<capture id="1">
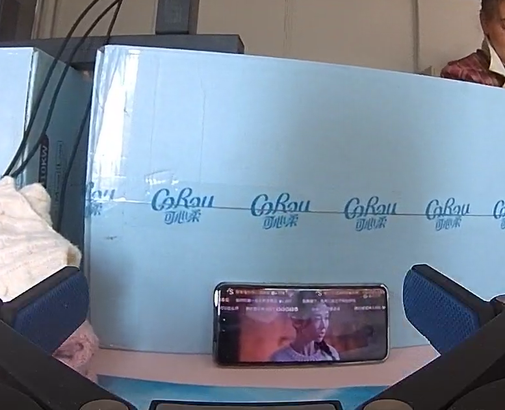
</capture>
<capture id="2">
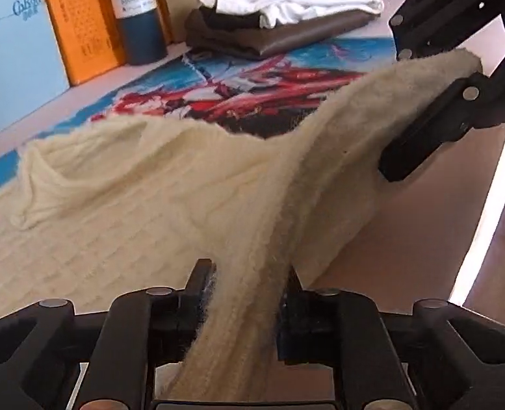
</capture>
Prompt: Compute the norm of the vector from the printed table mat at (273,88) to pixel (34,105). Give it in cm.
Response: 35.6

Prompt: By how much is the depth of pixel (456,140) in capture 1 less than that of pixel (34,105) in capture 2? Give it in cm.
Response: 15.3

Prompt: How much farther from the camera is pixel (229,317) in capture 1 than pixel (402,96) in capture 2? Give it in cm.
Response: 24.3

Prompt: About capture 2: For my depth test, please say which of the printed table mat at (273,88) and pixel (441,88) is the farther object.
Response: printed table mat at (273,88)

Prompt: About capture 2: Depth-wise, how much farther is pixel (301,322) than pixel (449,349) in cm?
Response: 2.3

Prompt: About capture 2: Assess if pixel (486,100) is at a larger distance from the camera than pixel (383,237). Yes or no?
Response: No.

